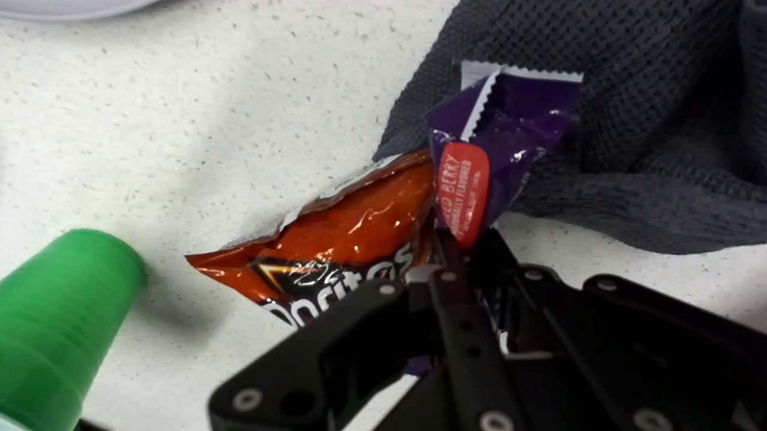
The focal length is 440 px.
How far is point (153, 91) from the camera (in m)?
0.216
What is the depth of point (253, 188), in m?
0.248
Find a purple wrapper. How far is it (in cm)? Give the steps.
Pixel: (517, 131)
Edge pixels: (436, 201), (539, 70)
Apparent span = √((539 − 436)² + (201 − 70)²) = 167 px
Actual span ≈ 5.2 cm
Depth = focal length × actual span ÷ apparent span = 440 × 5.2 ÷ 167 = 13.7 cm
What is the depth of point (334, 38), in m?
0.197
